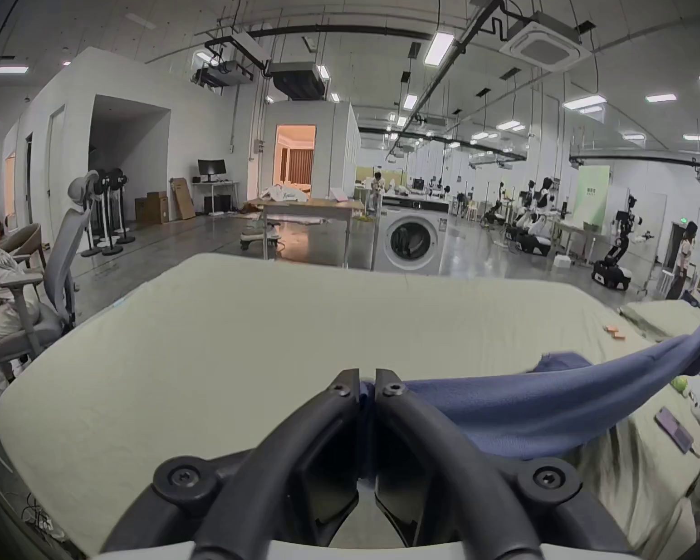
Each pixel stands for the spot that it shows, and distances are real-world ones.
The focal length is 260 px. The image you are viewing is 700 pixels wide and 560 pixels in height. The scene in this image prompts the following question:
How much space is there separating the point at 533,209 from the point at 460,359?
5.454 metres

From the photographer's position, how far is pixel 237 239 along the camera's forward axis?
140.25 inches

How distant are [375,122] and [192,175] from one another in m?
6.256

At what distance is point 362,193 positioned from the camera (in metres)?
7.054

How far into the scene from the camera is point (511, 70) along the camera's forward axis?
4.968m

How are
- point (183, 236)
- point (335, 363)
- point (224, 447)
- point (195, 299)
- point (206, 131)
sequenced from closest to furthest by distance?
1. point (224, 447)
2. point (335, 363)
3. point (195, 299)
4. point (183, 236)
5. point (206, 131)

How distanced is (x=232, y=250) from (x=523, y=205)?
6.213 metres

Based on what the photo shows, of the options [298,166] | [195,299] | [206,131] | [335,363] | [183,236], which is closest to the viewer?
[335,363]

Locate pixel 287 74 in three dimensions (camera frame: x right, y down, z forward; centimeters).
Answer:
(-148.3, -449.7, 438.2)

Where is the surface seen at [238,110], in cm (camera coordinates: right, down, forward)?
(-294.8, -425.6, 527.3)

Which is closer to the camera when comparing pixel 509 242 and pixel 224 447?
pixel 224 447

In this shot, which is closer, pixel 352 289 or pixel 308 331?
pixel 308 331

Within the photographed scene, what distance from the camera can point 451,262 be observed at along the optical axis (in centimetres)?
331.1

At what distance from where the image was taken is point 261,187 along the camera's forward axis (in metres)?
6.718

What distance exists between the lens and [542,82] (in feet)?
13.912

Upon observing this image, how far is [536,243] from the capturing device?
13.227 ft

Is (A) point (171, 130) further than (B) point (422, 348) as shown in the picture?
Yes

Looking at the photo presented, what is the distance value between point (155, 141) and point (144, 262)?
338.6 cm

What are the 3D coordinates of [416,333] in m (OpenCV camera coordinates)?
(0.178, 0.148, 0.674)

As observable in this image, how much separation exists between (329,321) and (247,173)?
6.423 m

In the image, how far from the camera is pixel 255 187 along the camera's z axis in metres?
6.457

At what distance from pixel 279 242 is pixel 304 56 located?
7.148 m

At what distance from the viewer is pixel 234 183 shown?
5732mm
